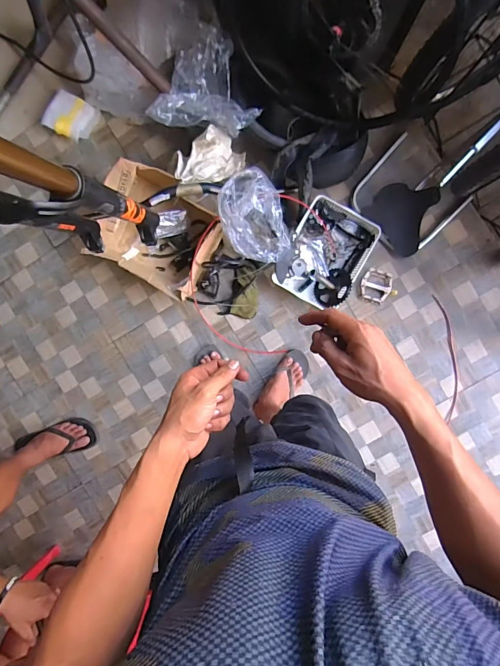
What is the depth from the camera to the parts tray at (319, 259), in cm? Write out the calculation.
Edges: (350, 208), (300, 300)
Physical size parallel to the image plane ~ 35.6 cm
Size in the image = sqrt((350 - 300)**2 + (300 - 208)**2) = 105 px
Focal length ~ 380 px
Distance from the camera = focal length * physical size / size in the image = 380 * 35.6 / 105 = 128.8 cm
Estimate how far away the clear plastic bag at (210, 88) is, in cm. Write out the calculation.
Edges: (219, 29), (167, 126)
Physical size parallel to the image plane ~ 33.0 cm
Size in the image = sqrt((219 - 167)**2 + (126 - 29)**2) = 110 px
Distance from the camera = focal length * physical size / size in the image = 380 * 33.0 / 110 = 114.0 cm
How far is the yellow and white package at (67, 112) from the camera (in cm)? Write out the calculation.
Edges: (48, 103), (92, 130)
Physical size parallel to the image plane ~ 17.9 cm
Size in the image = sqrt((92 - 48)**2 + (130 - 103)**2) = 52 px
Distance from the camera = focal length * physical size / size in the image = 380 * 17.9 / 52 = 130.8 cm
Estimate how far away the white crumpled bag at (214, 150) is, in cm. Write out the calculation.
Edges: (180, 183), (231, 140)
Physical size parallel to the image plane ~ 22.1 cm
Size in the image = sqrt((231 - 180)**2 + (183 - 140)**2) = 67 px
Distance from the camera = focal length * physical size / size in the image = 380 * 22.1 / 67 = 125.3 cm
